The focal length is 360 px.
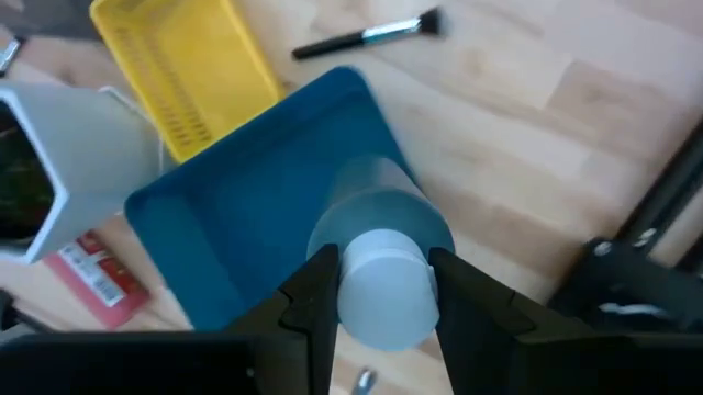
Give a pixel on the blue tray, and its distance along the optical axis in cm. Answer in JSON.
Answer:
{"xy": [252, 219], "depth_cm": 37.8}

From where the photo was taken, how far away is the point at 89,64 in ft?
1.23

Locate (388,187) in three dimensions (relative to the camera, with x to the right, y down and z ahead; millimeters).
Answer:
(12, -4, 115)

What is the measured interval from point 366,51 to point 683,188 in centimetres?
28.2

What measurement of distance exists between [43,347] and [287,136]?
32.7 cm

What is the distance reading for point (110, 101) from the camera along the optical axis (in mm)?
336

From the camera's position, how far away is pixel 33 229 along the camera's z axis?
0.937 ft

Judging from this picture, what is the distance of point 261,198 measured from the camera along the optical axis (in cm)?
37.1

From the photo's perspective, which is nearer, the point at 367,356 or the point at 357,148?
the point at 357,148

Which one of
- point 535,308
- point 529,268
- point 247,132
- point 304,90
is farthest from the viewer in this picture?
point 529,268

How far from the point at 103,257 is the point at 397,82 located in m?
0.38

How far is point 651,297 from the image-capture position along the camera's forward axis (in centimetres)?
28.6

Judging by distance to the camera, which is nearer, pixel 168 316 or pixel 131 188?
pixel 131 188

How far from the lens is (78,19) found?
35.2cm

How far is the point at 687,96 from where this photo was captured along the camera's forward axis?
0.28 metres

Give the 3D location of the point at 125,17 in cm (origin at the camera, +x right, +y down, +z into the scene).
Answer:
(-20.2, -16.3, 31.4)

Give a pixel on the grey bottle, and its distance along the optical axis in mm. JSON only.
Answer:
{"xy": [380, 247], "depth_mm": 90}

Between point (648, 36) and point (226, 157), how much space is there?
370mm

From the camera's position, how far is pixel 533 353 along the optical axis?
53 mm
